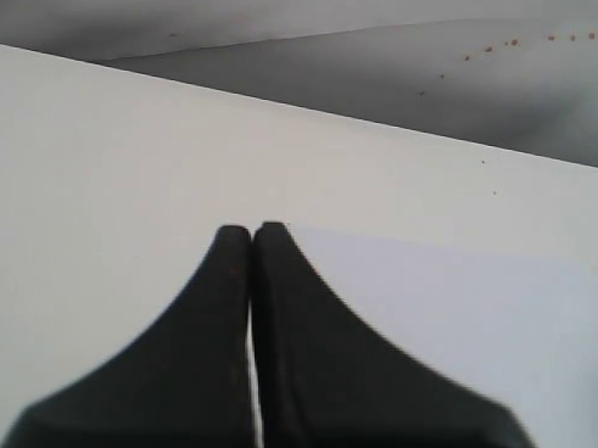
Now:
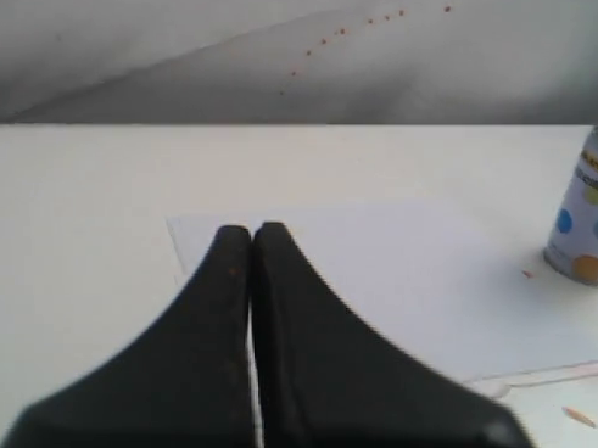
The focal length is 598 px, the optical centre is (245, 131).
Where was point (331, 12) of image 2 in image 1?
[507, 19]
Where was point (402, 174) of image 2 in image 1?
[547, 234]
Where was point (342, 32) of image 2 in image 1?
[514, 43]
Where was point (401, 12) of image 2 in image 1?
[591, 35]
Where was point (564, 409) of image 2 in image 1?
out of view
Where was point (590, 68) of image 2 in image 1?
out of view
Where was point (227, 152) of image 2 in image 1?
[355, 163]
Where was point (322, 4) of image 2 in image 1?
[499, 9]
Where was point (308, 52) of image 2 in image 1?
[466, 57]
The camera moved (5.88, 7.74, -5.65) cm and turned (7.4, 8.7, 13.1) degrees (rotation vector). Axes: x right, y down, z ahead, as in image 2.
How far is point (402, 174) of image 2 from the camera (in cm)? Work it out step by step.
In image 1: (547, 234)
Lens distortion: small
Without the rotation = (547, 234) rotated by (-7.4, -8.7, -13.1) degrees = (469, 247)
Disparity in y = 247 - 174 = 73 px
Pixels from centre = 247 - 131 = 116 px
Depth = (focal length * move down - pixels from centre * move ahead) / disparity = (598 * 7.74 - 116 * (-5.65)) / 73 = (4628.52 - (-655.4)) / 73 = 5283.92 / 73 = 72.4 cm
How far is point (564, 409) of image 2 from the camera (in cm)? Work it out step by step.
In image 1: out of view, so can't triangulate
Estimated depth ≈ 43.6 cm
